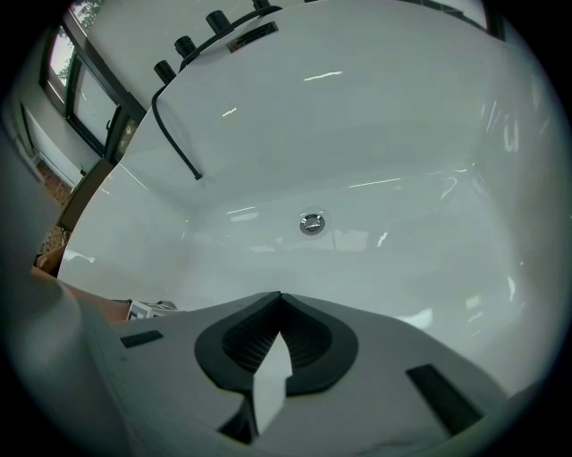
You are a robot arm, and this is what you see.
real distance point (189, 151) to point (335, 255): 19.1 inches.
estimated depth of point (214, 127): 10.2 inches.
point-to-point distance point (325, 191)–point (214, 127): 13.4 inches.
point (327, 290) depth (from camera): 11.2 inches.
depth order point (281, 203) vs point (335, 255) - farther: Point (281, 203).
